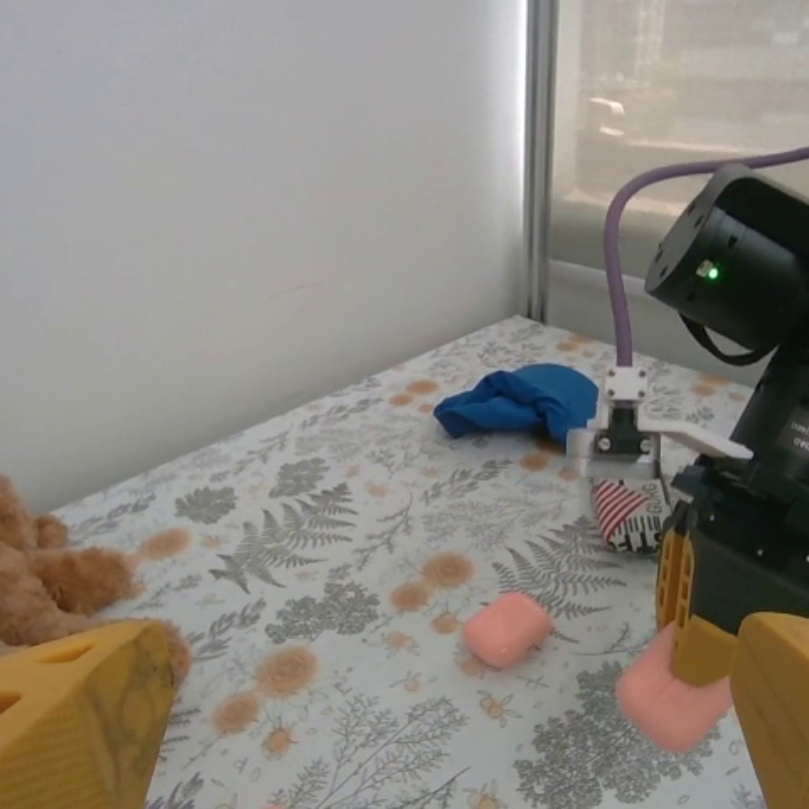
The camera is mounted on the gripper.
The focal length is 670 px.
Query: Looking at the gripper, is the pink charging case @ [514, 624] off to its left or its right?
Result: Pretty sure it's right.
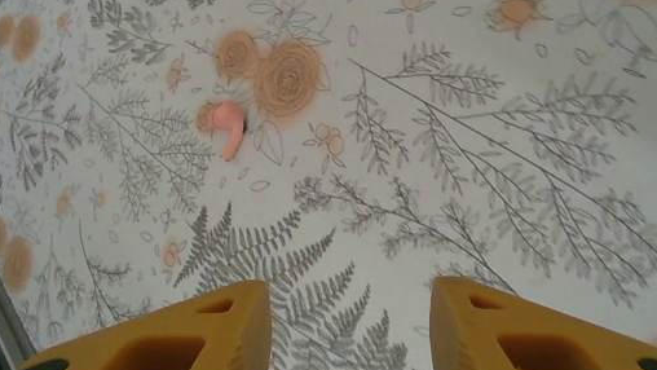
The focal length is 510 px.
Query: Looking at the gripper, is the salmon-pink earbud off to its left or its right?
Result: Pretty sure it's left.
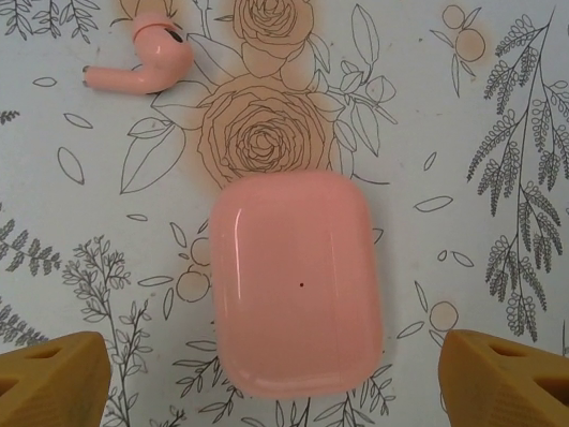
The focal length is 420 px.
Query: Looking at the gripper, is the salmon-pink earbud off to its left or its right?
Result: Pretty sure it's left.
